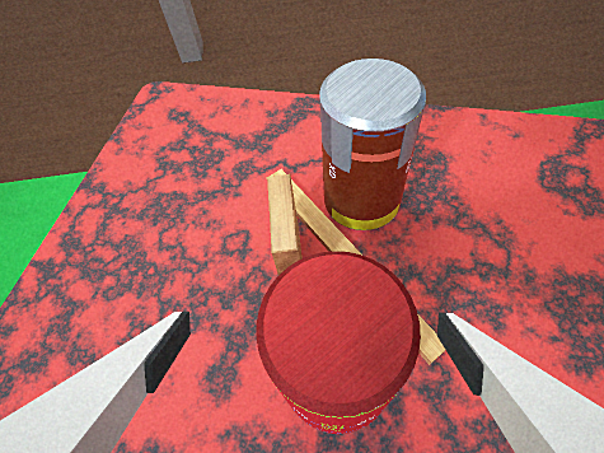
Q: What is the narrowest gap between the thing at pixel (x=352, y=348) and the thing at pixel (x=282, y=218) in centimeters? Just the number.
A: 2
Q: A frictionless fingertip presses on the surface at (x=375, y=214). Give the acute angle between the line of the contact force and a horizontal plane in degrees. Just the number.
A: 0
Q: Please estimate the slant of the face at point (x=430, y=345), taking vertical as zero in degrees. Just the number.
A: 90
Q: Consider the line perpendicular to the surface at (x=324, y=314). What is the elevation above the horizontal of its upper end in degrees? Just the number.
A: 90
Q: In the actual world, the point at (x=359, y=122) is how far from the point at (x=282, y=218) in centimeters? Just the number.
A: 7
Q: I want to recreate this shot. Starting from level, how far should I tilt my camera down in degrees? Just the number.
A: 59
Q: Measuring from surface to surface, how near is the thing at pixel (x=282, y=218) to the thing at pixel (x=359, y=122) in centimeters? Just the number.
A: 3
